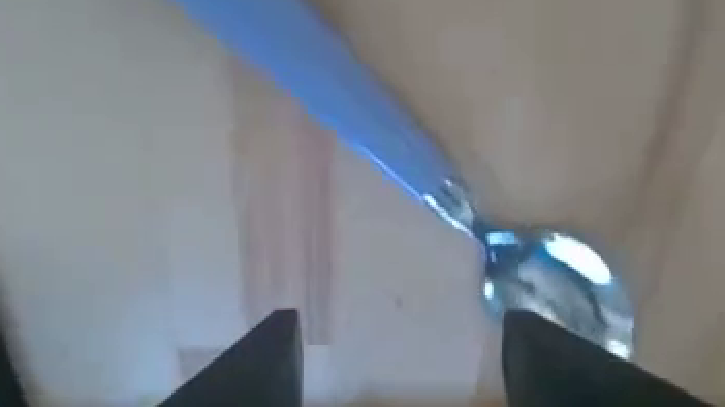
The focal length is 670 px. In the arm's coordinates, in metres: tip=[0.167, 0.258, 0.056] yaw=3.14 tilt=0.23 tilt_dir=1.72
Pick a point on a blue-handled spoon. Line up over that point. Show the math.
Blue-handled spoon: at (358, 127)
Spot straight below the gripper: (372, 167)
Gap right in the picture ≈ -0.003 m
Gap up in the picture ≈ 0.010 m
Picture right, in the arm's axes = (cos(yaw), sin(yaw)) = (cos(3.14), sin(3.14)) = (-1.000, 0.002)
Picture up, in the arm's axes = (-sin(yaw), cos(yaw)) = (-0.002, -1.000)
Move = gap right * picture right + gap up * picture up = -0.003 * (-1.000, 0.002) + 0.010 * (-0.002, -1.000) = (0.003, -0.010) m
New position = tip + move = (0.167, 0.258) + (0.003, -0.010) = (0.170, 0.248) m
Distance to move = sqrt(0.003^2 + (-0.010)^2) = 0.010 m
Lined up already (within 0.02 m)? 0.010 < 0.02, so yes
